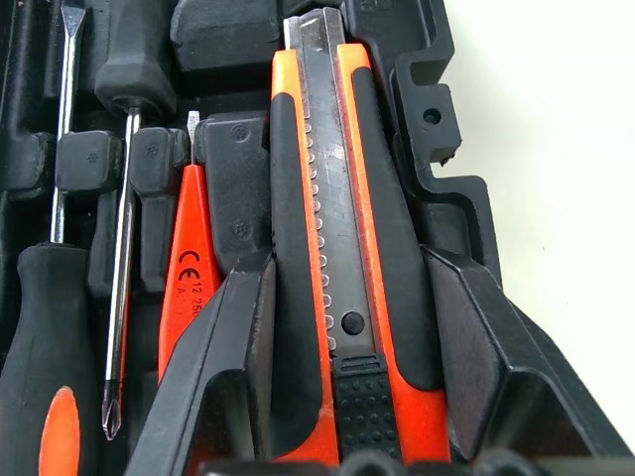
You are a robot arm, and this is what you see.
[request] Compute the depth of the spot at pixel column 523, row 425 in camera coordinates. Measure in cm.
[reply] Approx. 6.0 cm.
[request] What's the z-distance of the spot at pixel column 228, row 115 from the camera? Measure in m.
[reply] Approx. 0.118 m.
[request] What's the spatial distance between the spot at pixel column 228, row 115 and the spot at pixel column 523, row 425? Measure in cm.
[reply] Approx. 10.6 cm.
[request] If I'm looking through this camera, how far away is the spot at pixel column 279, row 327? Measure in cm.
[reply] Approx. 8.3 cm.
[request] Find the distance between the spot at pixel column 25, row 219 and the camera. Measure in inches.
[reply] Approx. 4.6 in.
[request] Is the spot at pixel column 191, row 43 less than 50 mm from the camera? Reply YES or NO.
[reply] NO.
